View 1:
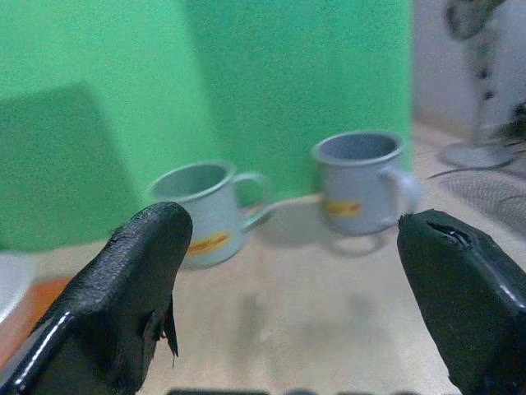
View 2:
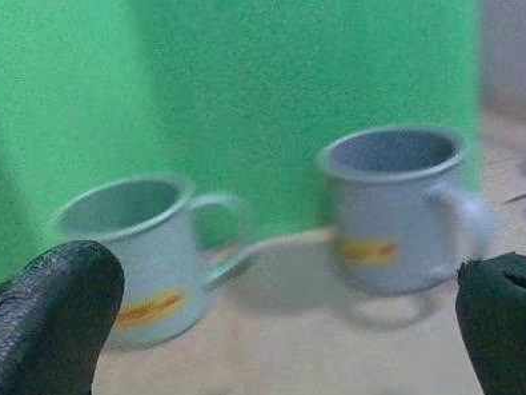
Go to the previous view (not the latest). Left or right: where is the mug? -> Right
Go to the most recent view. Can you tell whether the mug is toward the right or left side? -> Right
